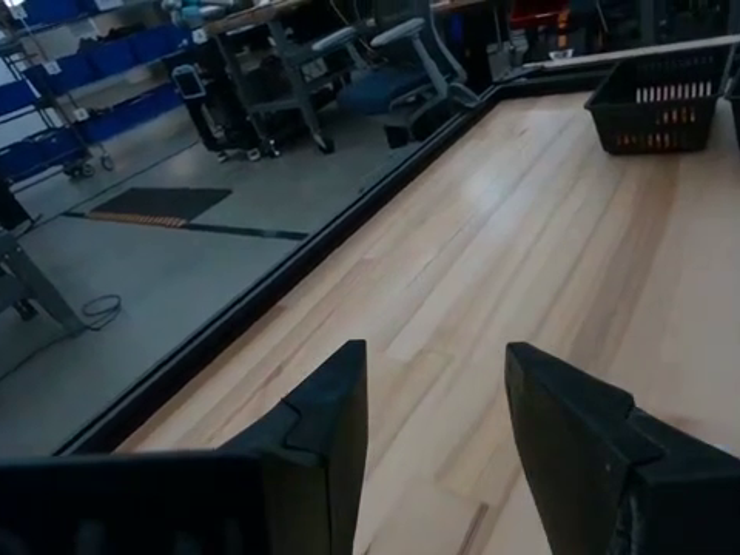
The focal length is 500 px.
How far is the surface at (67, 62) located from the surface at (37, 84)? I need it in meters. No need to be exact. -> Best guess: 0.30 meters.
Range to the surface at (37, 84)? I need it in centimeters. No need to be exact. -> Depth: 445 centimeters.
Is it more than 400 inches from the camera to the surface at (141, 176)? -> Nope
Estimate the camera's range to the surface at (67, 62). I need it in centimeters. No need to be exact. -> The depth is 451 centimeters.
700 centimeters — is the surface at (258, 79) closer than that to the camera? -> Yep
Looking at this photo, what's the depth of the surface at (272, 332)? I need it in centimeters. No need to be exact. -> About 40 centimeters.
